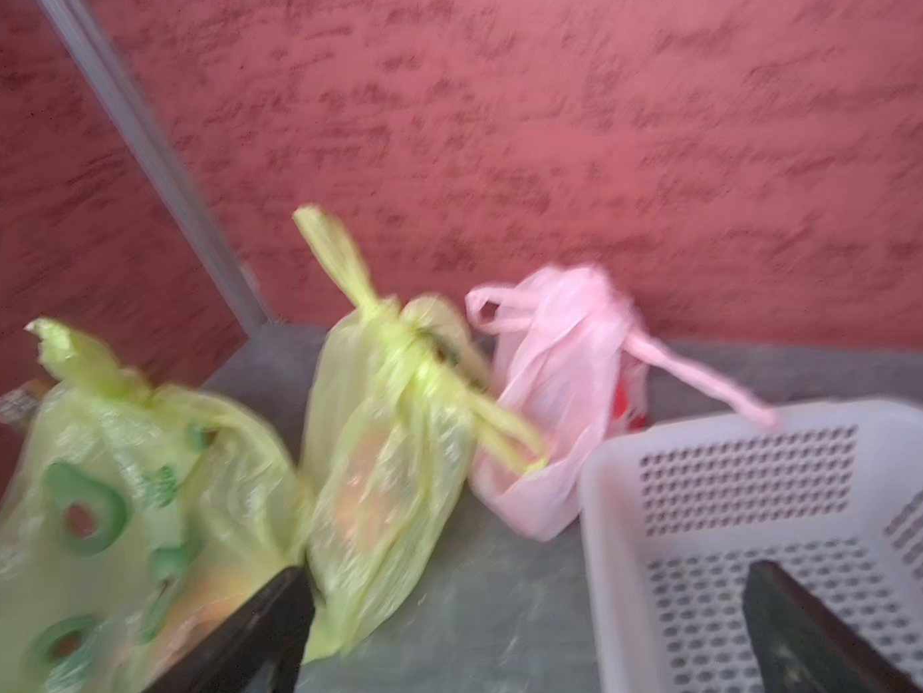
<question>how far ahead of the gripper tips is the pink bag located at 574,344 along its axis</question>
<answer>10.5 in</answer>
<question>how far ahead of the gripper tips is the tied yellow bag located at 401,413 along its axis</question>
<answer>8.7 in</answer>
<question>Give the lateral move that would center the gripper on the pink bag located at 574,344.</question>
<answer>1.7 in right</answer>
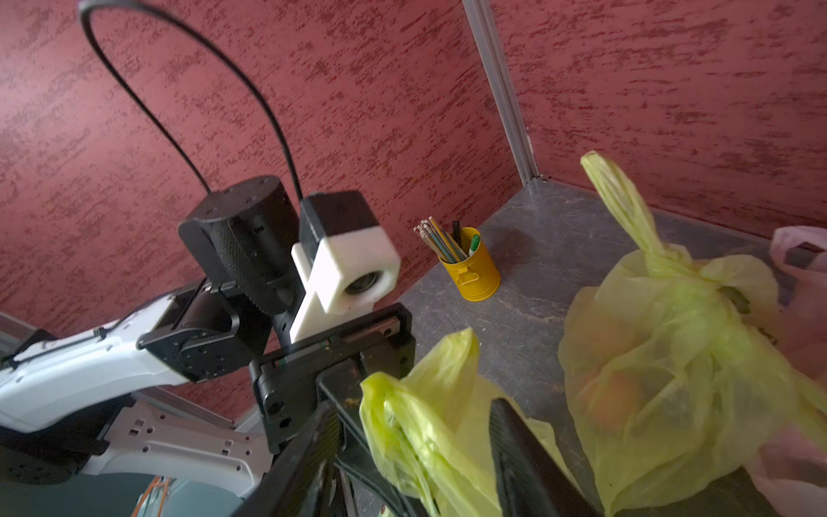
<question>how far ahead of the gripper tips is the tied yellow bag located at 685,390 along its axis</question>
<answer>4.5 in</answer>
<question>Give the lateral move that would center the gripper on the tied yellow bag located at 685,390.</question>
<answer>9.4 in right</answer>
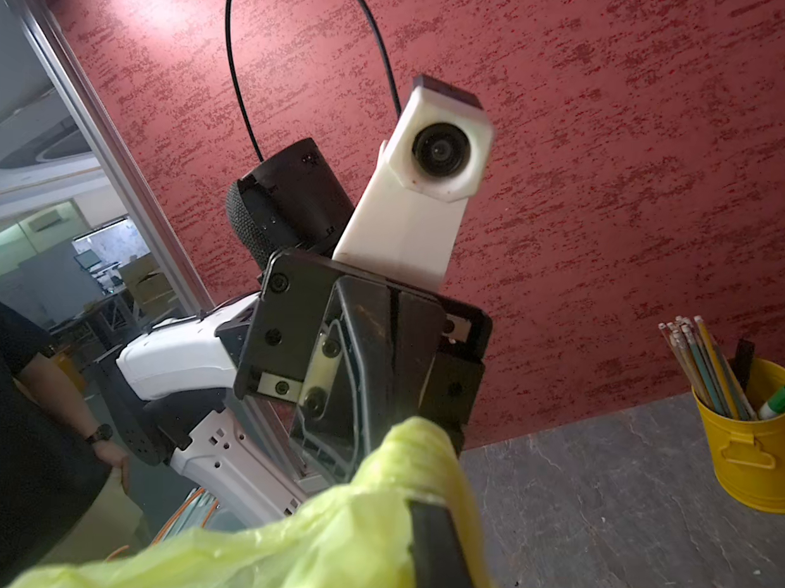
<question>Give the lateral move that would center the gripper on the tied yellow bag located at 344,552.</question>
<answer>0.4 in left</answer>
